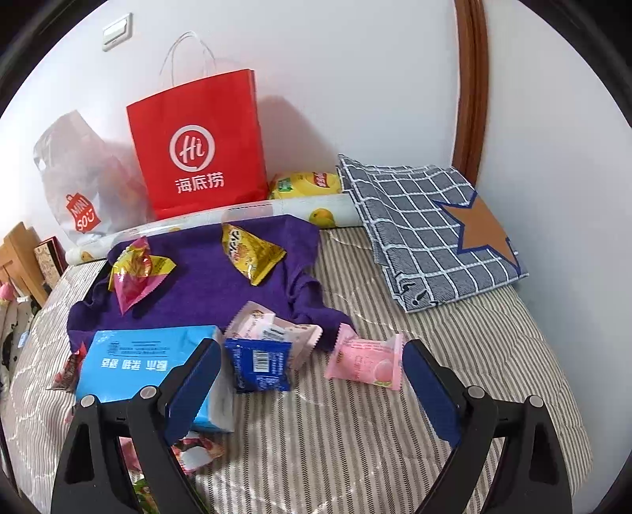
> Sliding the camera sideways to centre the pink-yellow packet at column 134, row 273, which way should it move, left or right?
Left
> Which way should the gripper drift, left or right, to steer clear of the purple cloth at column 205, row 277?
Right
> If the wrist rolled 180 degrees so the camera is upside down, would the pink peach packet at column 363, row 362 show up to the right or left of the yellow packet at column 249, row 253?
Left
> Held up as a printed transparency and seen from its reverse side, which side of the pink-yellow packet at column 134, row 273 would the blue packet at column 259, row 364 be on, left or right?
Left
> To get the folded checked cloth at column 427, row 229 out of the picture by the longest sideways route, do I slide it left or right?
Left
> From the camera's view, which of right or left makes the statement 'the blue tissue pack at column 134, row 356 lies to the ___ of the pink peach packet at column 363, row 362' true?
Left
